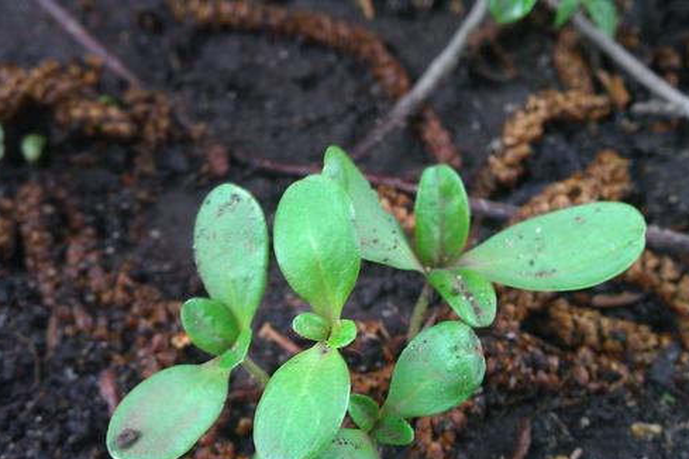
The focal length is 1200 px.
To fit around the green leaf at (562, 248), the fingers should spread 0.01 m.
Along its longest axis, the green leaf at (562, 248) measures 0.02 m.
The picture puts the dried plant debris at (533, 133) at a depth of 0.19 m.
